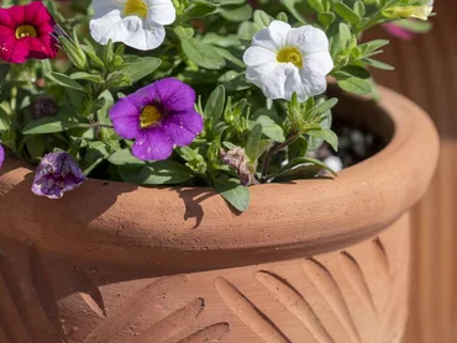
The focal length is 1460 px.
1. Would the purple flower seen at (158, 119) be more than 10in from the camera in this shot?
Yes.
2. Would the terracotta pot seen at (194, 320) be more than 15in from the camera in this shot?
Yes.
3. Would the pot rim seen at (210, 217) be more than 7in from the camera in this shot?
Yes.
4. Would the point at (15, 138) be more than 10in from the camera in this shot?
Yes.
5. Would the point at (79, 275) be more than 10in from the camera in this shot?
Yes.
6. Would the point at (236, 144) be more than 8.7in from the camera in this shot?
Yes.
